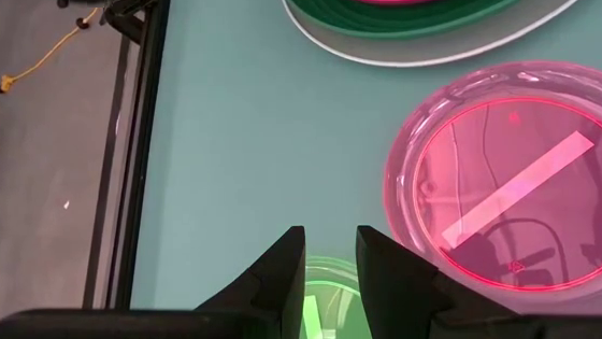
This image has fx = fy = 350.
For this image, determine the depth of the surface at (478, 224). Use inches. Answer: around 8.6 in
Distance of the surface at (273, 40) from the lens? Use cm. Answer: around 32.3 cm
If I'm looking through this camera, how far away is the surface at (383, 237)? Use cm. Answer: around 9.6 cm
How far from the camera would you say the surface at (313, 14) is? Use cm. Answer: around 27.2 cm
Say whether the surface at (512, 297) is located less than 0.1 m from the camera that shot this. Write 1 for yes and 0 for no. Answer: 0
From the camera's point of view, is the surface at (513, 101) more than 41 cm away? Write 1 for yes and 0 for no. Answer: 0
